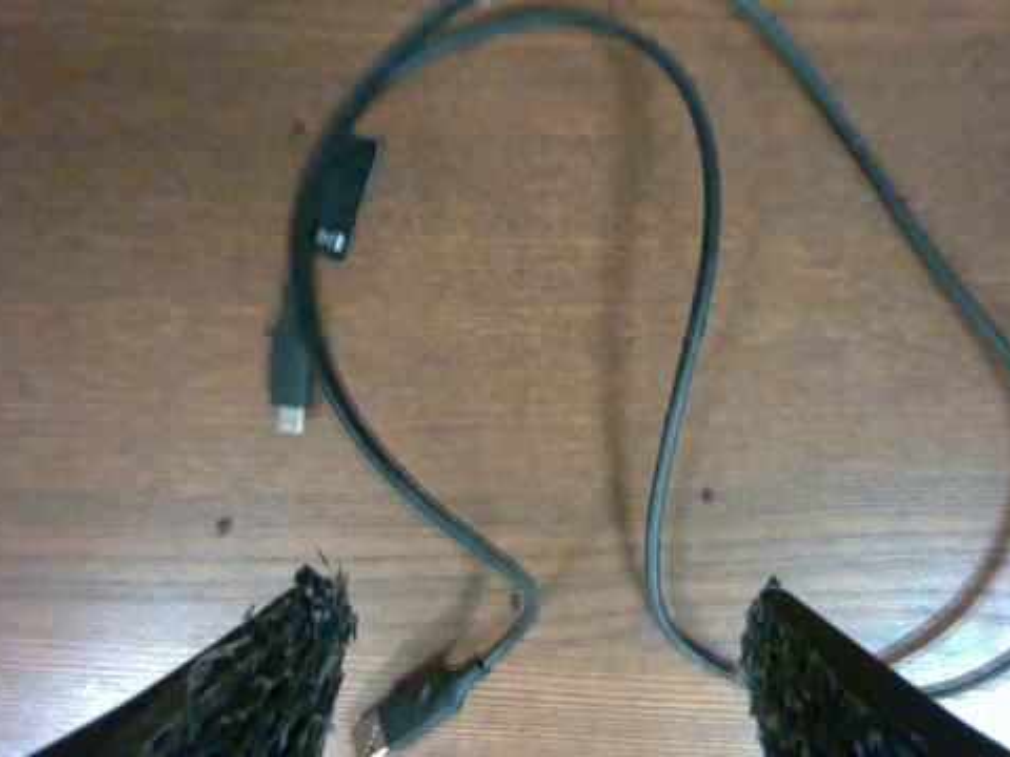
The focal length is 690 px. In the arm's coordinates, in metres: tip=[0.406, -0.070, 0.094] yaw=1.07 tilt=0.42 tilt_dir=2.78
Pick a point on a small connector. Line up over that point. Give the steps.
Small connector: pixel (289, 369)
Going straight down, the gripper lands at: (576, 483)
Offset right in the image ≈ -0.081 m
Offset up in the image ≈ 0.032 m
Image right, in the arm's axes = (cos(yaw), sin(yaw)) = (cos(1.07), sin(1.07)) = (0.480, 0.877)
Image up, in the arm's axes = (-sin(yaw), cos(yaw)) = (-0.877, 0.480)
Move = offset right × image right + offset up × image up = -0.081 × (0.480, 0.877) + 0.032 × (-0.877, 0.480) = (-0.067, -0.056) m
Goal = tip + move = (0.406, -0.070) + (-0.067, -0.056) = (0.339, -0.126) m
Distance to move = √((-0.067)² + (-0.056)²) = 0.087 m
Lined up before the move (within 0.02 m)? 0.087 ≥ 0.02, so no
